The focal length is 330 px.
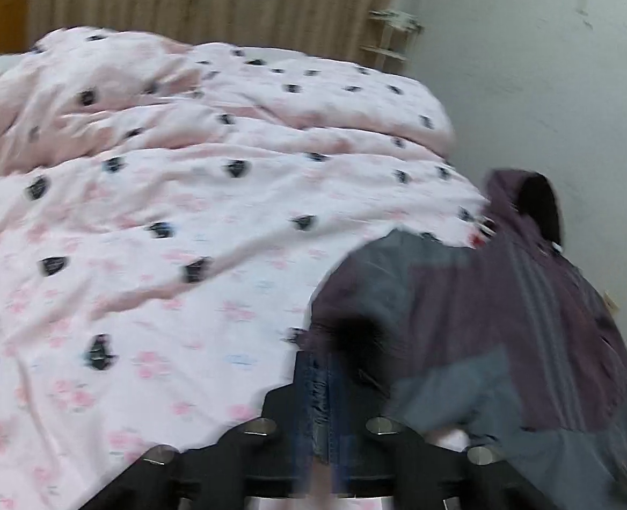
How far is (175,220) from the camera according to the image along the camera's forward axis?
1.183 ft

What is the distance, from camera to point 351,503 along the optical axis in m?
0.166

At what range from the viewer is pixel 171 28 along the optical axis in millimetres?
1457

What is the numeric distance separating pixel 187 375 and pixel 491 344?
0.850 feet

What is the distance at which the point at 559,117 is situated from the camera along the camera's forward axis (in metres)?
0.964

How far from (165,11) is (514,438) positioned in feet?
7.244

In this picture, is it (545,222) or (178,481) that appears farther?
(545,222)

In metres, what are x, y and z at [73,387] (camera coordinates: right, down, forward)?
(-0.169, 0.089, 0.172)

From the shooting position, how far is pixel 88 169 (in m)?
0.333

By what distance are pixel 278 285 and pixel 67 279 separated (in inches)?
8.42

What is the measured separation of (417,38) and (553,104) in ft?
3.507

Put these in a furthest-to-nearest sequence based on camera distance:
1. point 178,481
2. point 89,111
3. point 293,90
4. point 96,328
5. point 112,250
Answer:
point 293,90 > point 89,111 > point 112,250 > point 96,328 > point 178,481

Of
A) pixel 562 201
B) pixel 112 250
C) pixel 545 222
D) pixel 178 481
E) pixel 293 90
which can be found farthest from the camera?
pixel 562 201

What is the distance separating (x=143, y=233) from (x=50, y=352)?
0.585 feet

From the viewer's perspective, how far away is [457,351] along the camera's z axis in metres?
0.248

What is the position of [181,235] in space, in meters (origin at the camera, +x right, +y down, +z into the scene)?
(-0.147, -0.024, 0.348)

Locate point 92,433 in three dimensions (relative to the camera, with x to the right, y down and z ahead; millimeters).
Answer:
(-142, 111, 153)

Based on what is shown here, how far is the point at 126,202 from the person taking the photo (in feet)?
1.119

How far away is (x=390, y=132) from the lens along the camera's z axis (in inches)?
24.38

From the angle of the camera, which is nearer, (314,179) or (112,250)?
(112,250)

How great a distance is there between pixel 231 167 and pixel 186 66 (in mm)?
243

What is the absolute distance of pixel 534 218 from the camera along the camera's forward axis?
48.5 centimetres

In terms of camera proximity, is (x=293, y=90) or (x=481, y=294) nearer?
(x=481, y=294)
